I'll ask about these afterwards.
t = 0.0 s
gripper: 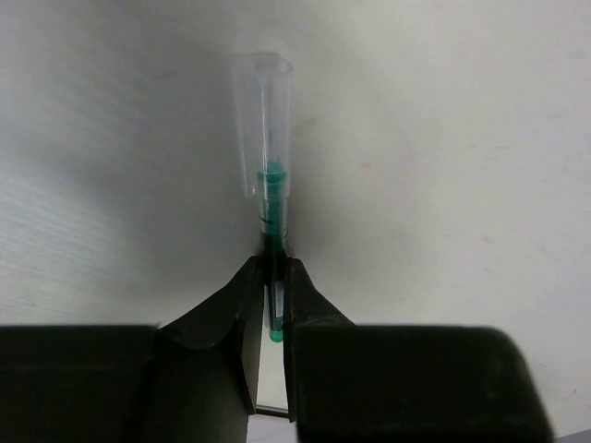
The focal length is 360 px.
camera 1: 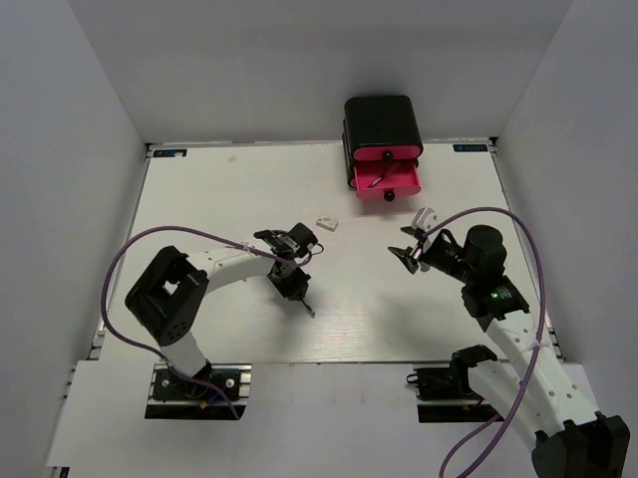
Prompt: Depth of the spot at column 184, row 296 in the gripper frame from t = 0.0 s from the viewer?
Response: Depth: 16.5 cm.

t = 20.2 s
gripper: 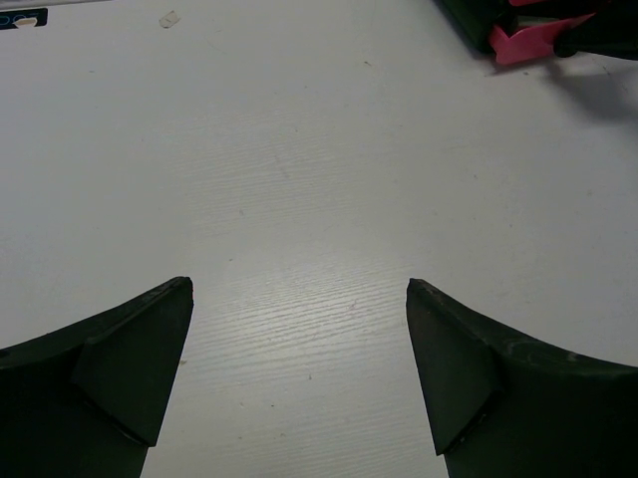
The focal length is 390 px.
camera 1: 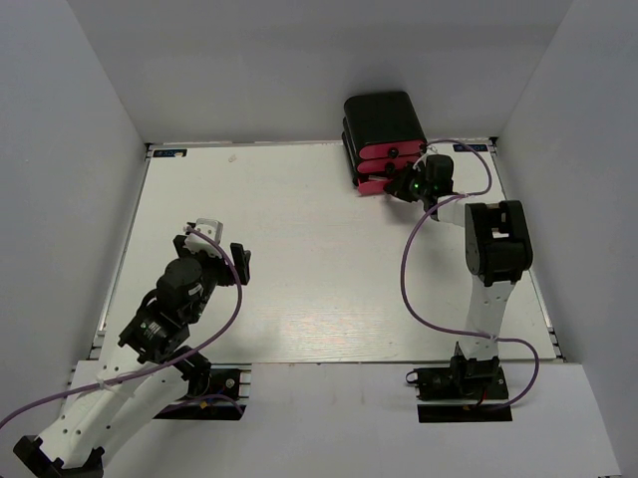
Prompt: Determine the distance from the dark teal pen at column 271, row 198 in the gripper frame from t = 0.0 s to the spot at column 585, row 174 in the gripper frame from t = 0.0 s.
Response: Approximately 12.0 cm.

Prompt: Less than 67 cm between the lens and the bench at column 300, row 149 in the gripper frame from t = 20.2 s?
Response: Yes.

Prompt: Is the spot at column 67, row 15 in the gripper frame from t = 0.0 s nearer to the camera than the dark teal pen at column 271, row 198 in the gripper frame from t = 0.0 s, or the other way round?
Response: The spot at column 67, row 15 in the gripper frame from t = 0.0 s is closer.

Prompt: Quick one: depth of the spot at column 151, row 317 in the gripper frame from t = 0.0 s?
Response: Somewhere near 17.5 cm.

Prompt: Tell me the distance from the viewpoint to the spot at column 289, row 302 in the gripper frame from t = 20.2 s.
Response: Its depth is about 36.2 cm.

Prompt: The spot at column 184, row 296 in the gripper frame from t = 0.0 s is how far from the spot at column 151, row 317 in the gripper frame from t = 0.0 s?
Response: Approximately 2.5 cm.

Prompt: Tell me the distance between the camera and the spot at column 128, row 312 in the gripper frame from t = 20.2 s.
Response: That's 10.5 cm.

